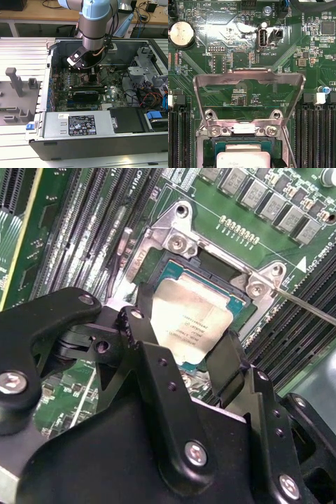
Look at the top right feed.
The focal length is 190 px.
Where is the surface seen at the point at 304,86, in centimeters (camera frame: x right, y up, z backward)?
(4.5, -0.2, -16.9)

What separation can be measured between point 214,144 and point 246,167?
1.26 inches

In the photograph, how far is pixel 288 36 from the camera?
0.17 metres

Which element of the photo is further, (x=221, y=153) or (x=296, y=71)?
(x=296, y=71)

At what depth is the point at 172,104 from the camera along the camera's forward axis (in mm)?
137

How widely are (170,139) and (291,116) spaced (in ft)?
0.34

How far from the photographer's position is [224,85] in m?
0.16

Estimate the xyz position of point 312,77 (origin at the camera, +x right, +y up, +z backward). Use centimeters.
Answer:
(5.1, 0.6, -16.8)

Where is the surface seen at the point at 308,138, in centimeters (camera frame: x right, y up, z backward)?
(4.8, -4.6, -16.2)

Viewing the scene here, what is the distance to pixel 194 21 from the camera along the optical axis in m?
0.16

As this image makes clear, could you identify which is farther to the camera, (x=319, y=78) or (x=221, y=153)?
(x=319, y=78)

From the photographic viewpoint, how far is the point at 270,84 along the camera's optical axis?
163mm

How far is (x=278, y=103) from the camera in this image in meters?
0.16

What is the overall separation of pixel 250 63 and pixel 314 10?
0.218ft

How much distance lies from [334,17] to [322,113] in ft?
0.28

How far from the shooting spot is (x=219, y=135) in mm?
152

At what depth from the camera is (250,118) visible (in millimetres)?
160

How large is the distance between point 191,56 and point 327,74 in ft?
0.38

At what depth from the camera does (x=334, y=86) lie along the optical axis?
17.0 cm

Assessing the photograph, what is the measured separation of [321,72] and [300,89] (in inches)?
0.97
